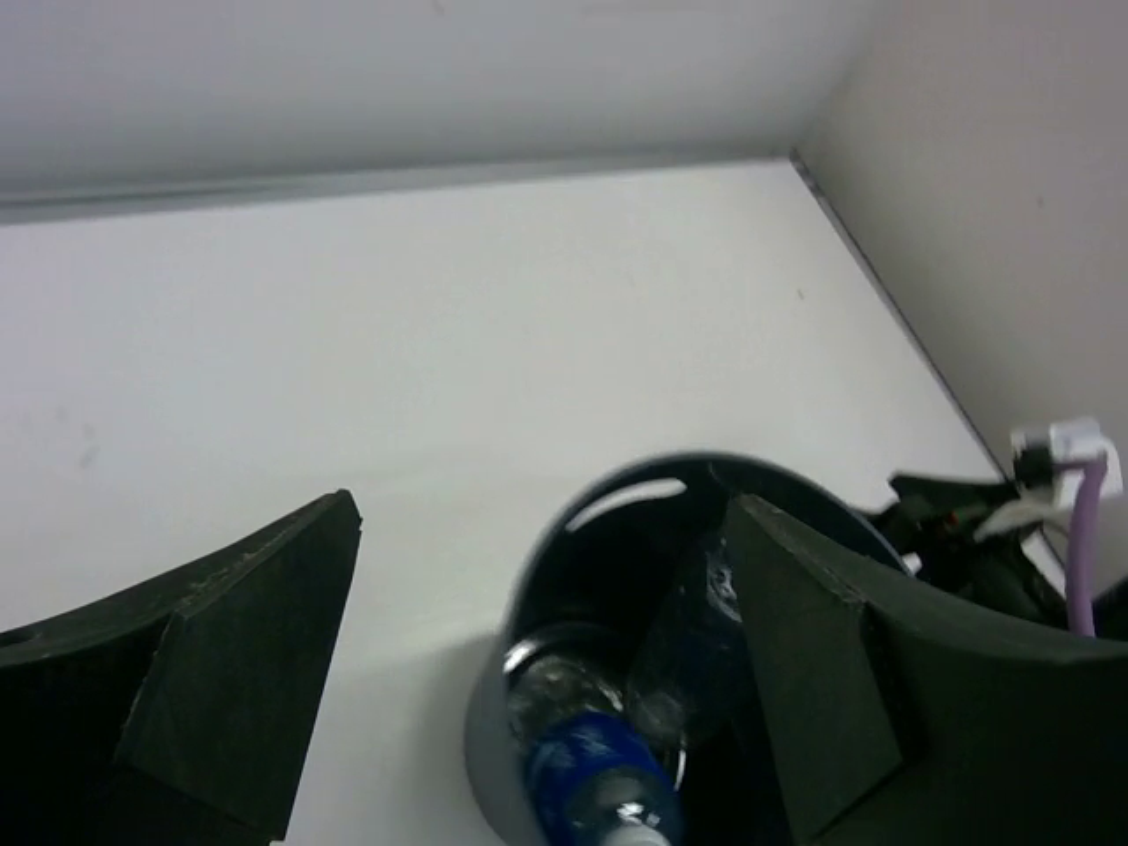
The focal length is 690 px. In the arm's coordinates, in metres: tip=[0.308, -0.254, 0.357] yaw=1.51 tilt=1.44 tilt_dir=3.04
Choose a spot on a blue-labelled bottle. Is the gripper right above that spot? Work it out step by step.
Blue-labelled bottle: at (591, 776)
Going straight down, the gripper lands at: (409, 737)
Offset right in the picture ≈ 0.077 m
Offset up in the picture ≈ -0.032 m
Picture right, in the arm's axes = (cos(yaw), sin(yaw)) = (cos(1.51), sin(1.51)) = (0.061, 0.998)
Picture up, in the arm's axes = (-sin(yaw), cos(yaw)) = (-0.998, 0.061)
Move = offset right × picture right + offset up × picture up = 0.077 × (0.061, 0.998) + (-0.032) × (-0.998, 0.061) = (0.037, 0.075) m
Target = tip + move = (0.308, -0.254) + (0.037, 0.075) = (0.345, -0.179) m
Distance to move = √(0.037² + 0.075²) = 0.084 m
Lined up (within 0.02 m)? 0.084 ≥ 0.02, so no
